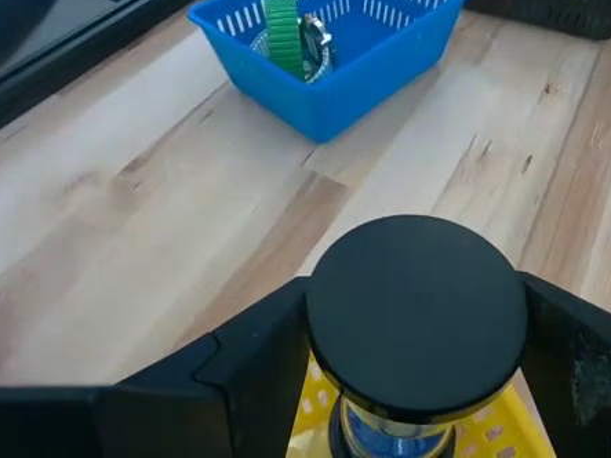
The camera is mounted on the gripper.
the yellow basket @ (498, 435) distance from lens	14.4 centimetres
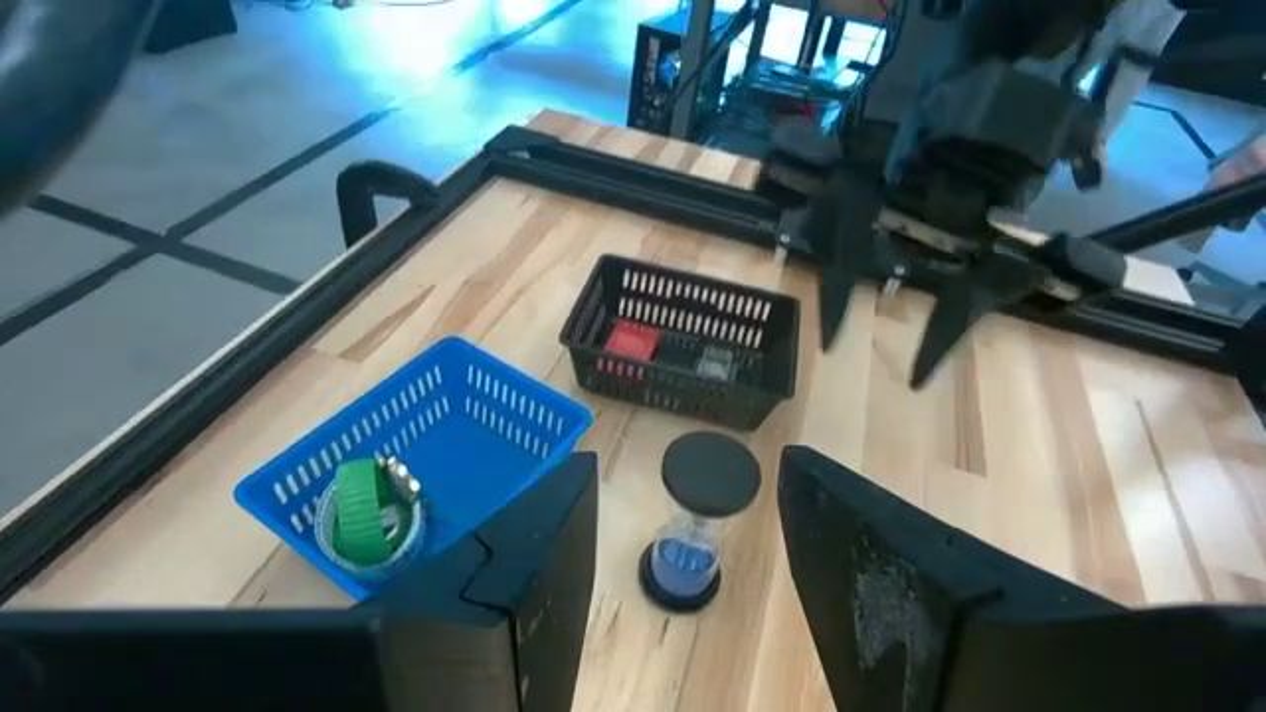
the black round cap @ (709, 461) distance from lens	29.8 centimetres
